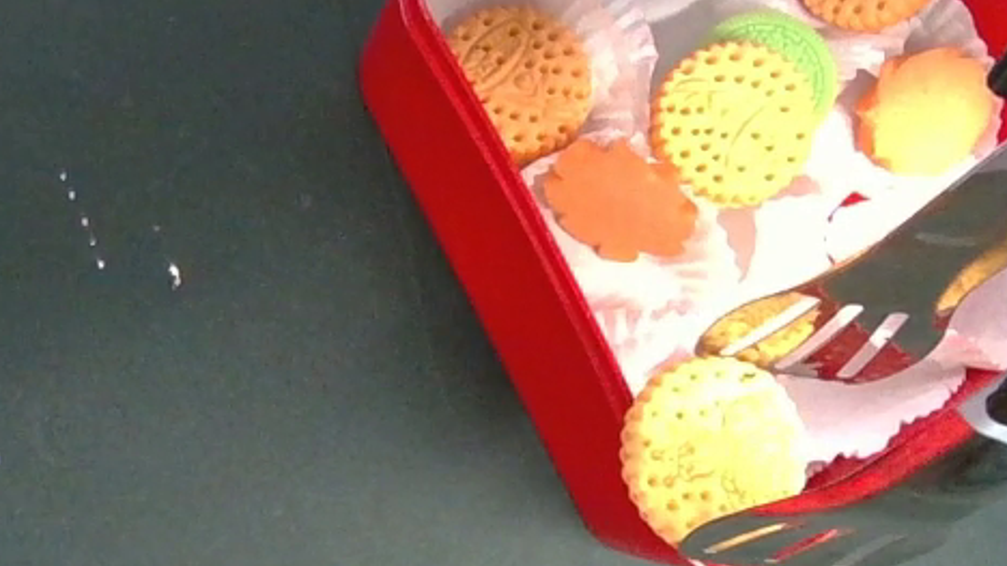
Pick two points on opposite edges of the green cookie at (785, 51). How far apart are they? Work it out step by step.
Actual size ≈ 3.7 cm
Edges: (732, 17), (836, 83)
Apparent size = √((836 − 732)² + (83 − 17)²) = 123 px
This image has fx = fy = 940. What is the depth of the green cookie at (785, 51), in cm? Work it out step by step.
Distance = focal length × actual size / apparent size = 940 × 3.7 / 123 = 28.3 cm
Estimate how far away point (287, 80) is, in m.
0.276
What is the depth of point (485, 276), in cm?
26.0
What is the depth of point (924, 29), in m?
0.298
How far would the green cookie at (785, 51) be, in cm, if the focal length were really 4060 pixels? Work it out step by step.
Distance = focal length × actual size / apparent size = 4060 × 3.7 / 123 = 122.1 cm
